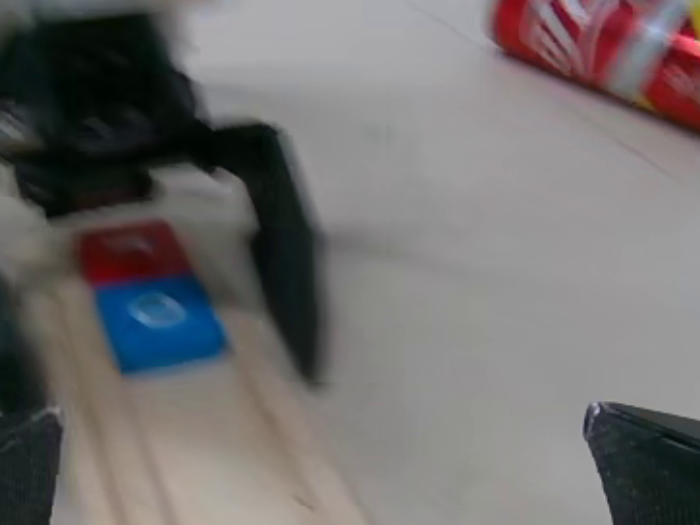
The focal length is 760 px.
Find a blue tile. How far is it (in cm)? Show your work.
Pixel: (161, 323)
Opposite edges: (106, 333), (212, 312)
Size in the image = sqrt((212 - 106)^2 + (333 - 312)^2) = 108 px
Physical size: about 3.0 cm
Distance from the camera = focal length * physical size / size in the image = 760 * 3.0 / 108 = 21.1 cm
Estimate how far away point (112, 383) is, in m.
0.197
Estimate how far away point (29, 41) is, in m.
0.175
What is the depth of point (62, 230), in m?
0.244
